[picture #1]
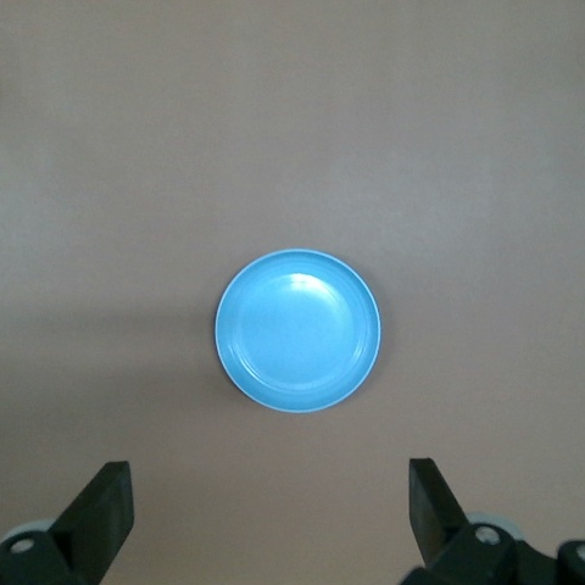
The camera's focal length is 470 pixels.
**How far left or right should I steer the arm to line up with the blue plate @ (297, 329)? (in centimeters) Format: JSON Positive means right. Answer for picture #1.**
{"right_cm": 0.9}

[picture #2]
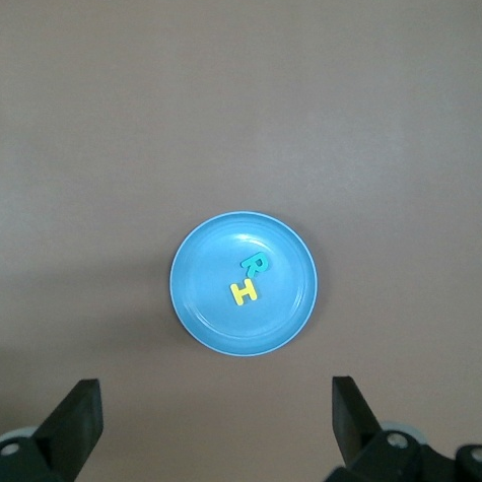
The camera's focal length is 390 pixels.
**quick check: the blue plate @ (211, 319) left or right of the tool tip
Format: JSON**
{"answer": "left"}

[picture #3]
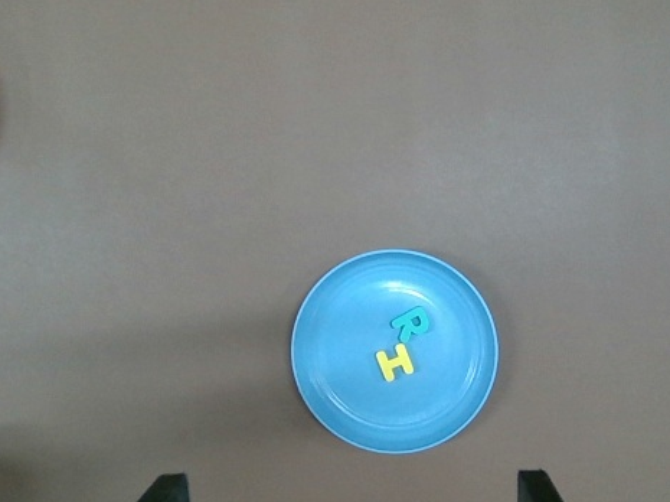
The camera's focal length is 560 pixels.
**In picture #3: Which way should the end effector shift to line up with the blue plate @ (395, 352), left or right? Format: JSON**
{"answer": "right"}

